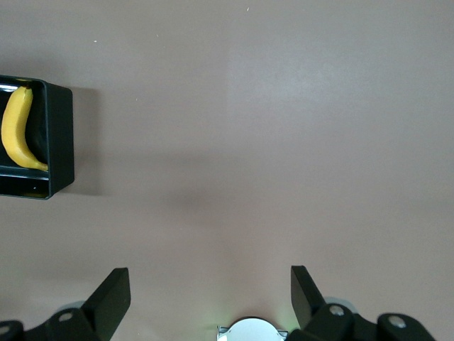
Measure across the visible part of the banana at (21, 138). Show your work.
True size: about 16.4 cm
Opposite edges: (12, 93), (27, 168)
Apparent size = sqrt((27 - 12)^2 + (168 - 93)^2) = 76 px
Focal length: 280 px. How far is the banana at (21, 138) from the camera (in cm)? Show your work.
Distance from the camera = focal length * true size / apparent size = 280 * 16.4 / 76 = 60.4 cm
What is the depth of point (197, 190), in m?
0.657
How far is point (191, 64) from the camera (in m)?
0.598
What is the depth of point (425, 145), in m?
0.610
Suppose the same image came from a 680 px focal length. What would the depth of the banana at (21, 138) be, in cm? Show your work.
Distance from the camera = focal length * true size / apparent size = 680 * 16.4 / 76 = 146.7 cm
